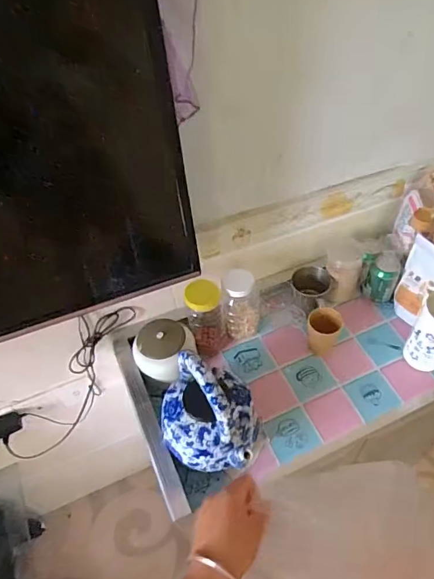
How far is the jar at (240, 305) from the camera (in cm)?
88.9
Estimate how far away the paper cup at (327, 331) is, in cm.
89.6
